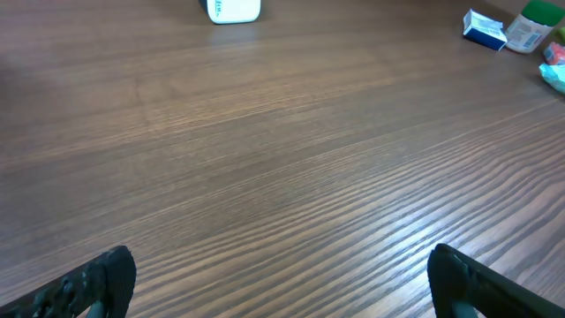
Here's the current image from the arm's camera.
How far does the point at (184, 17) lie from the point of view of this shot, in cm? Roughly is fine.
45 centimetres
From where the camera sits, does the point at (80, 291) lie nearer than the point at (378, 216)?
Yes
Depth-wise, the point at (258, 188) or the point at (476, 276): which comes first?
The point at (476, 276)
